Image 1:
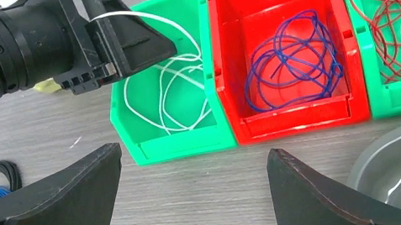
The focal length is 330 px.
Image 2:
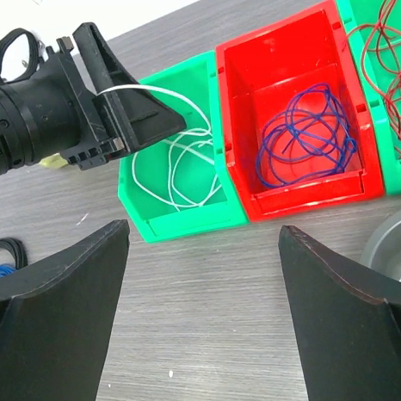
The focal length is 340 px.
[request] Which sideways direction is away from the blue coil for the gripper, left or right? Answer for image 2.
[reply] Left
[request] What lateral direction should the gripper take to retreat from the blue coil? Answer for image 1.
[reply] Left
